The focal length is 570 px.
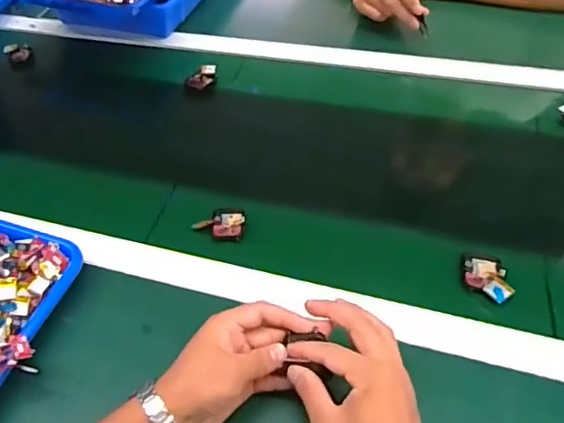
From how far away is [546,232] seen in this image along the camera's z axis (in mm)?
1255

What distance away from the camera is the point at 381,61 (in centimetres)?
87.3

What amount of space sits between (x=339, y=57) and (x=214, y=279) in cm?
42.1

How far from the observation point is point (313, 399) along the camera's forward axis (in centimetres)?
43.0

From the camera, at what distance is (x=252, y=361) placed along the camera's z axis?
46.2 cm

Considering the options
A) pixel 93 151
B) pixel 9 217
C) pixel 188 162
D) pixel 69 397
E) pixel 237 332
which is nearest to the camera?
pixel 237 332

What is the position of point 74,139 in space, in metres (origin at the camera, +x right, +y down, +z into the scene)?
(-0.454, -0.157, 1.179)

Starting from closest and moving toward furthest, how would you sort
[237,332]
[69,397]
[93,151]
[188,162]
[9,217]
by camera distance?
[237,332] → [69,397] → [9,217] → [188,162] → [93,151]

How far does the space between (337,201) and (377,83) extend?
21.18 inches

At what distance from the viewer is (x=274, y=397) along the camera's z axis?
1.614 feet

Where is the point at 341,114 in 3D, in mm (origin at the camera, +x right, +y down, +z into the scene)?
(86, -147, 859)

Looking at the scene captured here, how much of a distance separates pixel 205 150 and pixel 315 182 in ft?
0.580

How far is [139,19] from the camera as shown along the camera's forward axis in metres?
0.824

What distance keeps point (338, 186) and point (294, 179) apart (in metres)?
0.068

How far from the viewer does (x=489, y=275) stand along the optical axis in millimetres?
584

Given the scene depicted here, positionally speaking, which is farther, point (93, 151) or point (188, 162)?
point (93, 151)

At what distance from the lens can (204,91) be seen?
811 millimetres

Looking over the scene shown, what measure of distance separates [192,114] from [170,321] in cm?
37.6

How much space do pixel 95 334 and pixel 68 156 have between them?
0.746 m

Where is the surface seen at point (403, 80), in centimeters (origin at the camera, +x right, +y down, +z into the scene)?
(26.4, -29.3, 129.4)

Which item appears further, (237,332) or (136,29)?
(136,29)

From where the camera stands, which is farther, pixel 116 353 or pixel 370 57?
pixel 370 57

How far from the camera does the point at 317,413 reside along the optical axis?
1.378 feet
